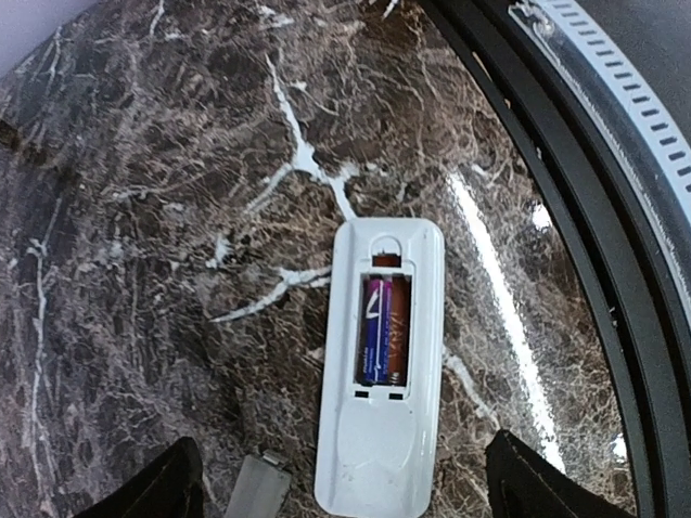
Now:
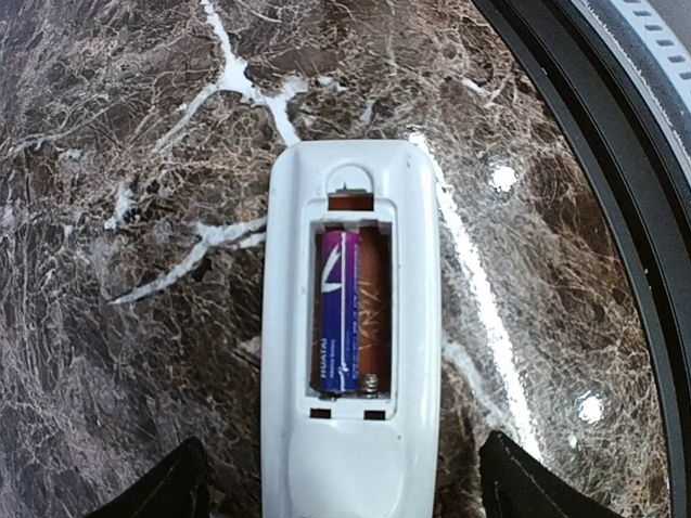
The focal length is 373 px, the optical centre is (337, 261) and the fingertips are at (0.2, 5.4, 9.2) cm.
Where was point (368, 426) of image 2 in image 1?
[391, 403]
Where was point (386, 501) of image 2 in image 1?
[401, 456]
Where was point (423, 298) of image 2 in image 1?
[430, 324]
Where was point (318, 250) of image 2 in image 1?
[365, 291]
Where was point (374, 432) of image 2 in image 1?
[395, 407]
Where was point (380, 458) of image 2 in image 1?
[398, 425]
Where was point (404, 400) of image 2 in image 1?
[415, 387]
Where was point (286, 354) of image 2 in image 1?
[341, 357]
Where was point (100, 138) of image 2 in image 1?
[199, 197]
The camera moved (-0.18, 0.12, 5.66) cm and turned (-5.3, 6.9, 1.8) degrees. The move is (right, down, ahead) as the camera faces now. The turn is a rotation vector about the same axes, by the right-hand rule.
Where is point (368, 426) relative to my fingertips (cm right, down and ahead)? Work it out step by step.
Same point in image 1: (391, 403)
Lens distortion: small
Without the rotation = (391, 403) rotated by (5.3, -6.9, -1.8) degrees = (348, 362)
Parallax in y = 362 - 426 = -64 px
Pixels from centre = 362 - 261 = 101 px
Depth = (focal length × move down - pixels from centre × move ahead) / parallax = (373 × 0.12 - 101 × 5.66) / (-64) = (44.76 - 571.66) / (-64) = -526.9 / (-64) = 8.2 cm
Right of the camera ≈ 0.7 cm
Down from the camera ≈ 3.9 cm
Offset = (right, down, depth) - fingertips = (0.7, 3.9, 8.2) - (0.2, 5.4, 9.2) = (0.5, -1.5, -1.0) cm
Between the fingers? maybe
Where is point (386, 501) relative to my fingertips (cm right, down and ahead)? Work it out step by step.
Same point in image 1: (401, 456)
Lens distortion: large, but it has little effect on this depth
Without the rotation = (401, 456) rotated by (5.3, -6.9, -1.8) degrees = (359, 410)
Parallax in y = 410 - 501 = -91 px
Pixels from centre = 410 - 261 = 149 px
Depth = (focal length × move down - pixels from centre × move ahead) / parallax = (373 × 0.12 - 149 × 5.66) / (-91) = (44.76 - 843.34) / (-91) = -798.58 / (-91) = 8.8 cm
Right of the camera ≈ 1.4 cm
Down from the camera ≈ 6.6 cm
Offset = (right, down, depth) - fingertips = (1.4, 6.6, 8.8) - (0.2, 5.4, 9.2) = (1.2, 1.2, -0.4) cm
Between the fingers? yes
